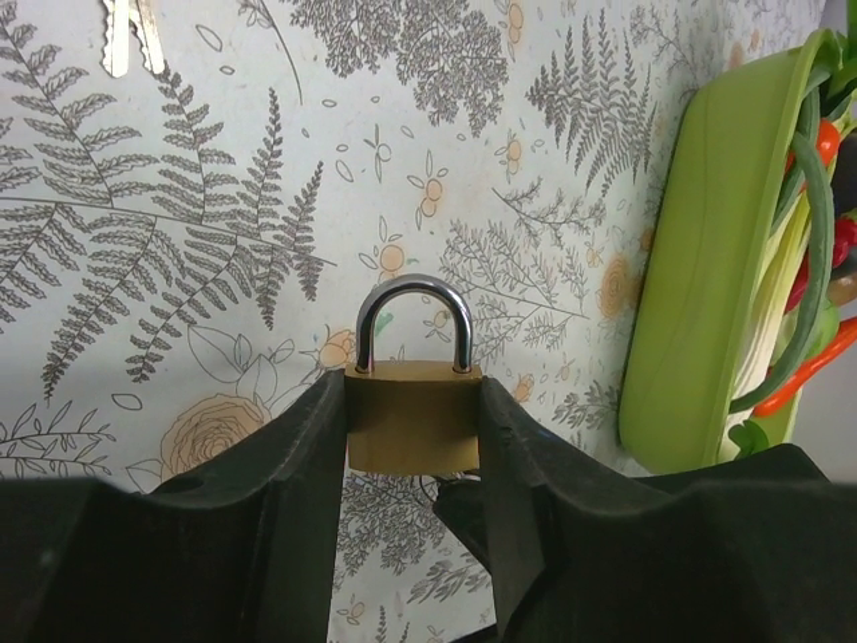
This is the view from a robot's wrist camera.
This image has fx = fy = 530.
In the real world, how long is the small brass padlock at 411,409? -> It's 53 mm long.
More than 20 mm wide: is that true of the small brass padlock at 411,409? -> yes
